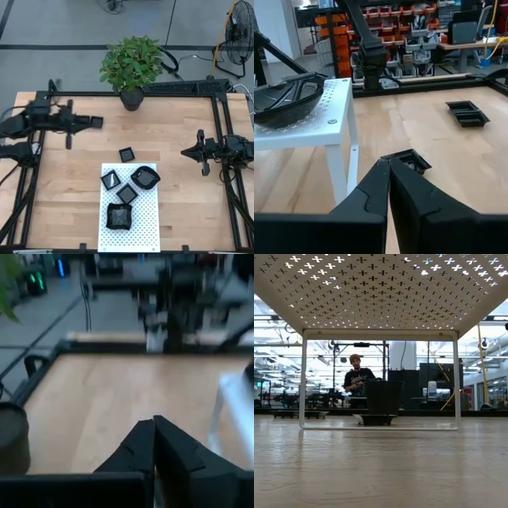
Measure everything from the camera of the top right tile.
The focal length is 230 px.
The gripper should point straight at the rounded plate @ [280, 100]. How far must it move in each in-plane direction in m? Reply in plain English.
In its own frame, the gripper should go toward the rounded plate @ [280, 100] by 0.094 metres left and 0.002 metres up.

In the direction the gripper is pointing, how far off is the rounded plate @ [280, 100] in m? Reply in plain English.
The gripper's remaining advance to be level with the rounded plate @ [280, 100] is 0.126 metres.

